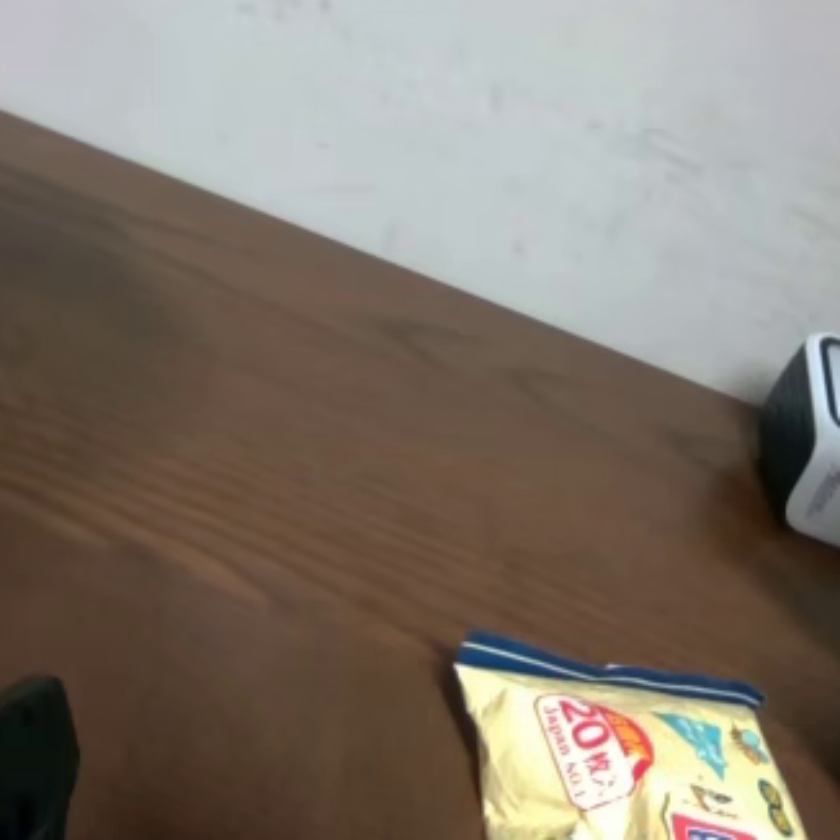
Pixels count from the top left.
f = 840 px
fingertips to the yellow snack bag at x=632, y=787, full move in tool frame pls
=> 5.3 cm to the right; 14.2 cm down; 11.3 cm forward
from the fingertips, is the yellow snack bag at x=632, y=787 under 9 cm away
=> no
